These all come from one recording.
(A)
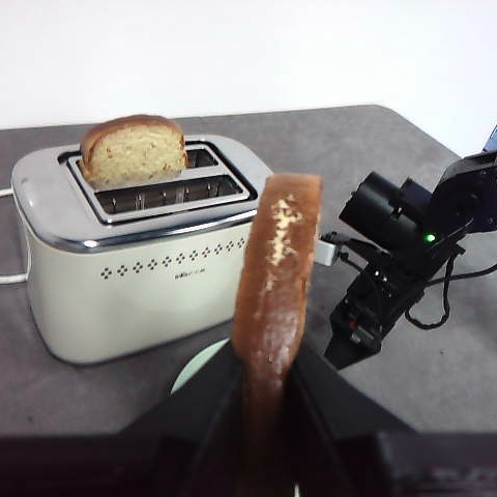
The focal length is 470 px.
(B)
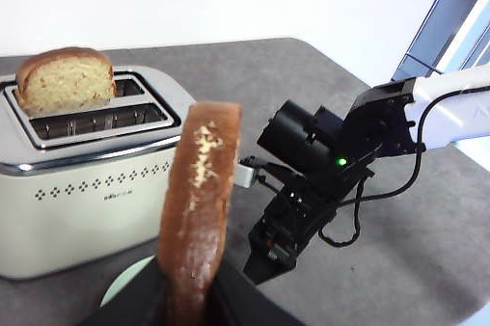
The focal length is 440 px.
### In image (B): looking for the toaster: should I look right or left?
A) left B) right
A)

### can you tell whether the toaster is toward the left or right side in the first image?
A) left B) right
A)

